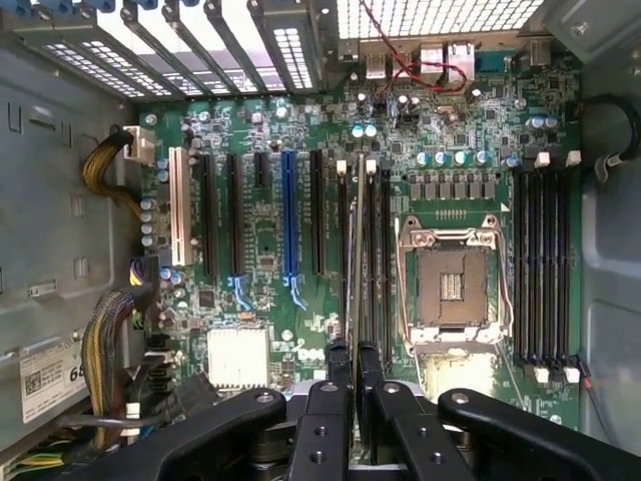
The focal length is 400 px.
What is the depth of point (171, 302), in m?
0.304
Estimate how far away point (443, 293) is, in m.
0.285
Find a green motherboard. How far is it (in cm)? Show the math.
Location: (247, 321)
Edge pixels: (146, 239), (513, 240)
Size in the image = √((513 − 146)² + (240 − 239)²) = 367 px
Actual size ≈ 26.9 cm
Depth = focal length × actual size / size in the image = 400 × 26.9 / 367 = 29.3 cm
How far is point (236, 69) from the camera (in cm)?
24.6
